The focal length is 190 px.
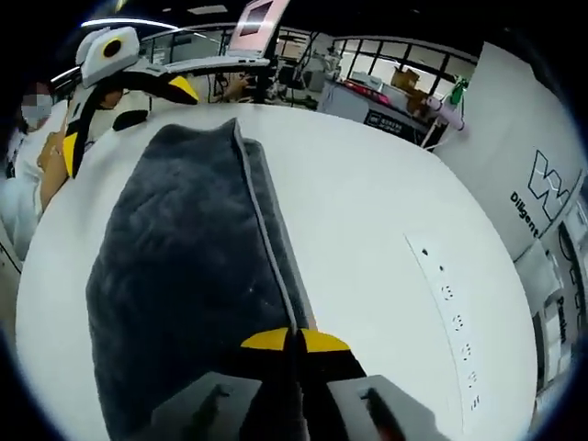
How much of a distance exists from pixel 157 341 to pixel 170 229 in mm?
92

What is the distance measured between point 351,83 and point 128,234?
7.923ft

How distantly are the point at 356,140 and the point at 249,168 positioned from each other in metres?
0.312

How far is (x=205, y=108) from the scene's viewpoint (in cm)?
35.5

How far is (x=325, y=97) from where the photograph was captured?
2064mm

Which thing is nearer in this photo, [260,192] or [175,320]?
[175,320]

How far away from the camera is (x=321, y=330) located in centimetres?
13.3

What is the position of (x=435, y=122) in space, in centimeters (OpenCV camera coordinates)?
(158.2, -126.6, 145.9)

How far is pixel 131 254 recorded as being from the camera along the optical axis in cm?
11.6

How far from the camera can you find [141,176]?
0.163m

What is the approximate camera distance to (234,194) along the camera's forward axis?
179 mm

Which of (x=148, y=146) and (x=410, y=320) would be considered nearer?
(x=410, y=320)

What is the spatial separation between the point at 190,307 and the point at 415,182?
0.447 meters

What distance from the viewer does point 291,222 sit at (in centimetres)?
19.2

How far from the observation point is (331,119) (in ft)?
1.521

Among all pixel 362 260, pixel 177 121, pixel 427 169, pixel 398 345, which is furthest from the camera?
pixel 427 169

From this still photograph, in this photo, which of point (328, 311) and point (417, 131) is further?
point (417, 131)

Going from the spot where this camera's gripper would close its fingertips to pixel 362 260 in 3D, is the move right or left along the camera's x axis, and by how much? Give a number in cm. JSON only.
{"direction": "right", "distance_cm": 5.6}

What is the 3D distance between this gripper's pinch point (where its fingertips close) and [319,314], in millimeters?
16

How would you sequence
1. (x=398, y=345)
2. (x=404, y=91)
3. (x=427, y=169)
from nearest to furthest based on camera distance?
(x=398, y=345), (x=427, y=169), (x=404, y=91)

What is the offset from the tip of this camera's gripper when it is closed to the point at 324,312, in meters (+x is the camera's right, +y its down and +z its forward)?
(0.012, 0.006, 0.015)

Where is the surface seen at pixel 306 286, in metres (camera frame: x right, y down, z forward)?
(0.009, 0.041, 0.153)

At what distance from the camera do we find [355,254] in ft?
0.608

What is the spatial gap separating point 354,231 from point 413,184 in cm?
25.3

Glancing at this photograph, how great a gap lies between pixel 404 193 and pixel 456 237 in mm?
137

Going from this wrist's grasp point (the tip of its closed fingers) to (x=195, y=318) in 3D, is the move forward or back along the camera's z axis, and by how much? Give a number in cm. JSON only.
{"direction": "back", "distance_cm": 2.0}

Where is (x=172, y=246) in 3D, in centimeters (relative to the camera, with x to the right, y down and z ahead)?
(-9.8, 0.9, 13.2)
